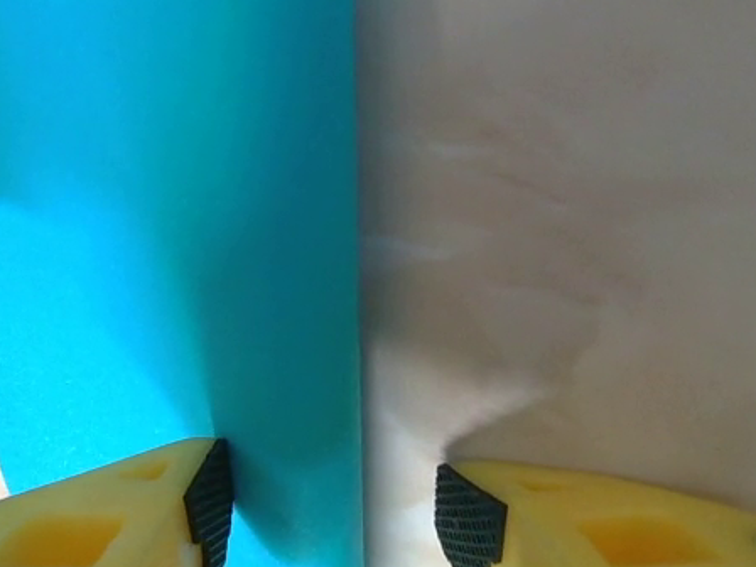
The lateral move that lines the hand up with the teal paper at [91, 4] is 0.03 m to the left.
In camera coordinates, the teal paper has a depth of 0.07 m.
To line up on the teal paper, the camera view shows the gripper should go up.
